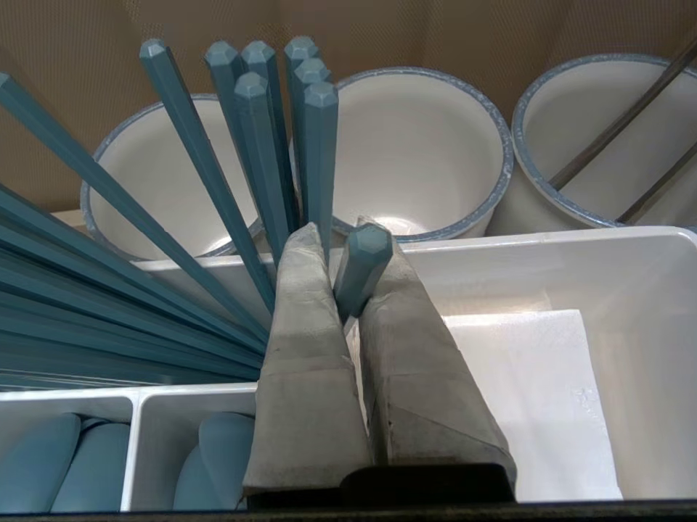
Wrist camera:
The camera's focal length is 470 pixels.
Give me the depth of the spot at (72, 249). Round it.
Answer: Approximately 0.15 metres.
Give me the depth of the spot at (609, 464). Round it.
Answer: Approximately 0.20 metres.
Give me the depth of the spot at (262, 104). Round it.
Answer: Approximately 0.10 metres.
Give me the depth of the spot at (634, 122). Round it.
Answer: Approximately 0.25 metres.
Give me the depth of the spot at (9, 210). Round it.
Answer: Approximately 0.13 metres.
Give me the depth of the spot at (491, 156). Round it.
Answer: Approximately 0.23 metres.
